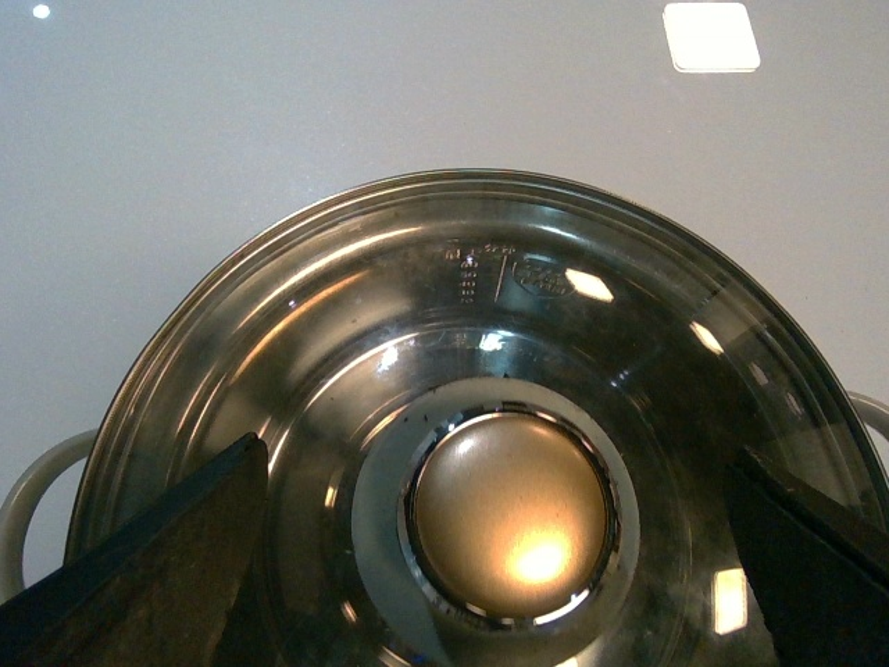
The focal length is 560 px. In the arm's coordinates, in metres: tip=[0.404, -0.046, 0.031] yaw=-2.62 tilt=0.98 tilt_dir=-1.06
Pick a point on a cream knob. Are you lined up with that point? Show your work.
Cream knob: pixel (510, 517)
Spot straight below the gripper: (485, 470)
Offset right in the picture: about 0.005 m
Offset up in the picture: about -0.010 m
Picture right, in the arm's axes = (cos(yaw), sin(yaw)) = (cos(-2.62), sin(-2.62)) = (-0.867, -0.498)
Picture up, in the arm's axes = (-sin(yaw), cos(yaw)) = (0.498, -0.867)
Move = offset right * picture right + offset up * picture up = 0.005 * (-0.867, -0.498) + (-0.010) * (0.498, -0.867) = (-0.009, 0.006) m
Goal = tip + move = (0.404, -0.046) + (-0.009, 0.006) = (0.395, -0.040) m
Distance to move = sqrt((-0.009)^2 + 0.006^2) = 0.011 m
Lined up (within 0.02 m)? 0.011 < 0.02, so yes
